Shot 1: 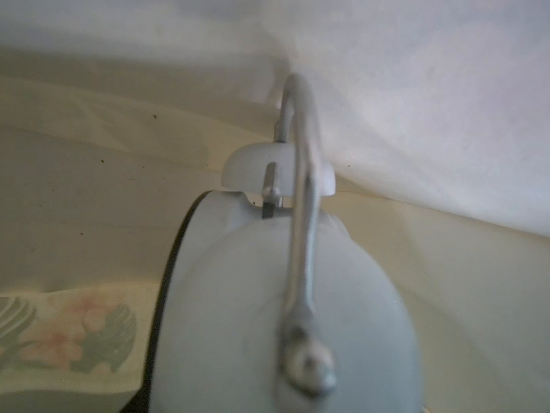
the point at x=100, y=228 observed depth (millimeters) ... 165
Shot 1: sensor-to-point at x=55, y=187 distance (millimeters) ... 147
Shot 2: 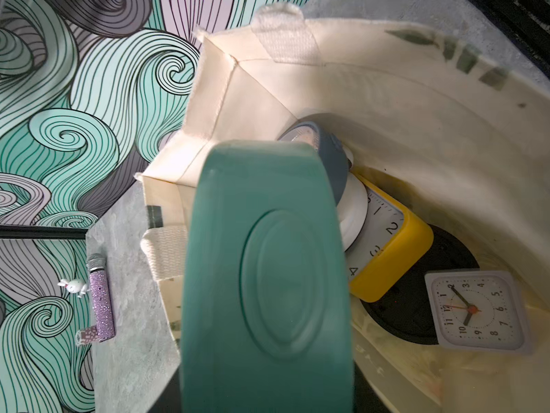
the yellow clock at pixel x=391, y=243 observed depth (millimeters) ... 216
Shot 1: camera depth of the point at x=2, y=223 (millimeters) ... 137
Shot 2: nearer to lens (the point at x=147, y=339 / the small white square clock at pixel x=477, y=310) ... small white square clock at pixel x=477, y=310
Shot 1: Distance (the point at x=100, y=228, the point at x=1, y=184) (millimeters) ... 57
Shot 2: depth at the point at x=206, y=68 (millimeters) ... 157
